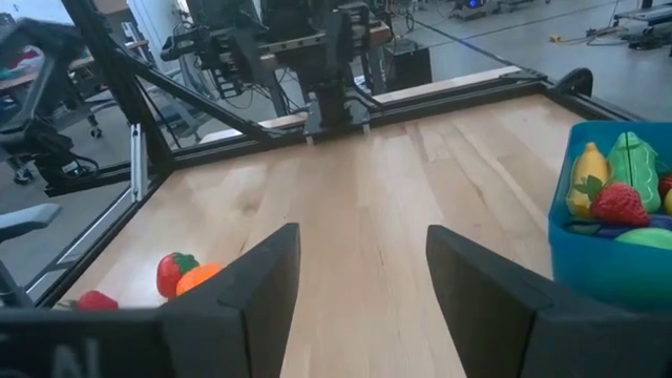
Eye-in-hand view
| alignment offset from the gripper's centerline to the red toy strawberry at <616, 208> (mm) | right 210, then down 52 |
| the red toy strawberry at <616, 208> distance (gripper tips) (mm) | 261 |
